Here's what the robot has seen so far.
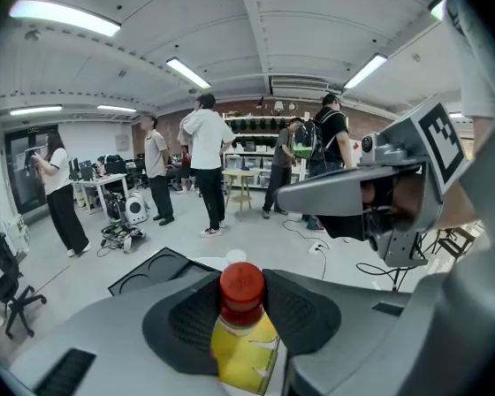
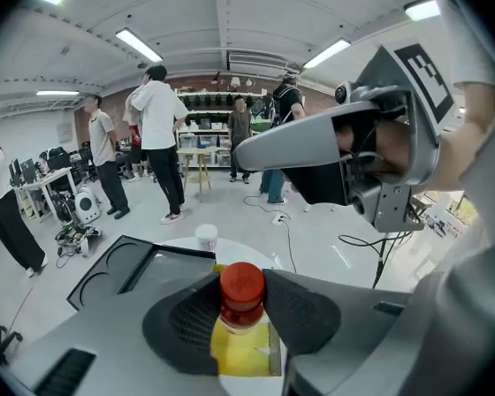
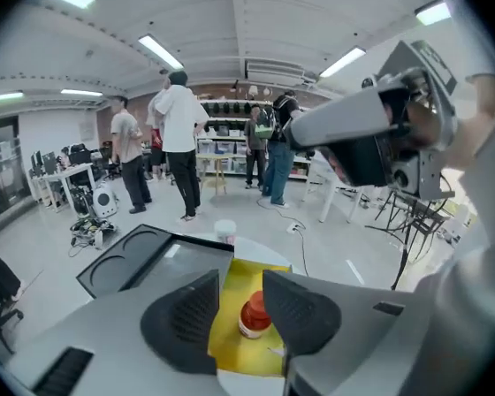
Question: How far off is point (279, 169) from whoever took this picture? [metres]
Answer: 1.86 m

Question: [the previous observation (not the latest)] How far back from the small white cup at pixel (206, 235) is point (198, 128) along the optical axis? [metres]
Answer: 2.56 m

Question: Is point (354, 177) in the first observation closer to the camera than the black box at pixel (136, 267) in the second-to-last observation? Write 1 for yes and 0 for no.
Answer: 1

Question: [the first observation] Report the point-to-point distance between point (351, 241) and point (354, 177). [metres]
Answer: 2.04 m

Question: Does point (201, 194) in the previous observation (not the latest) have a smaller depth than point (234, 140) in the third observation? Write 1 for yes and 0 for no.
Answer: 1

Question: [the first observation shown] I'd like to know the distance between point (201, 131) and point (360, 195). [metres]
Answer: 1.46 m

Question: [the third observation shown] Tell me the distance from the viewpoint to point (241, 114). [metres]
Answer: 2.95 m

